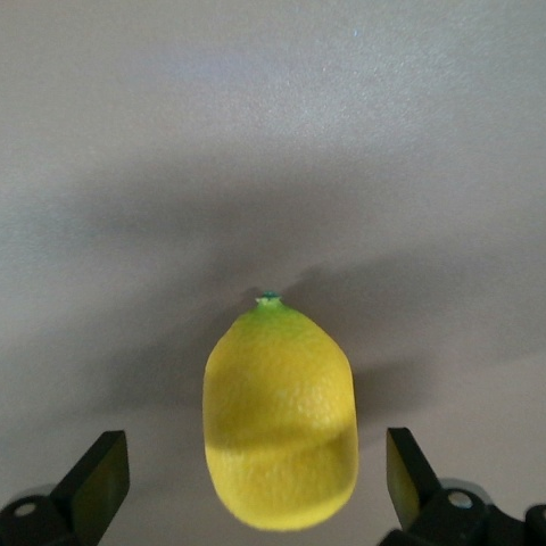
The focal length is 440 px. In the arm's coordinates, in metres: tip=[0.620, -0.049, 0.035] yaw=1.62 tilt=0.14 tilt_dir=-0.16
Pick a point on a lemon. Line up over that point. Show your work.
Lemon: pixel (281, 415)
Where the gripper would land: (258, 435)
Error right in the picture ≈ 0.010 m
Error up in the picture ≈ 0.019 m
Picture right, in the arm's axes = (cos(yaw), sin(yaw)) = (cos(1.62), sin(1.62)) = (-0.049, 0.999)
Picture up, in the arm's axes = (-sin(yaw), cos(yaw)) = (-0.999, -0.049)
Move = error right * picture right + error up * picture up = 0.010 * (-0.049, 0.999) + 0.019 * (-0.999, -0.049) = (-0.019, 0.009) m
Target = tip + move = (0.620, -0.049) + (-0.019, 0.009) = (0.601, -0.040) m
Length of the move = sqrt((-0.019)^2 + 0.009^2) = 0.021 m
Lined up already (within 0.02 m)? 0.021 >= 0.02, so no
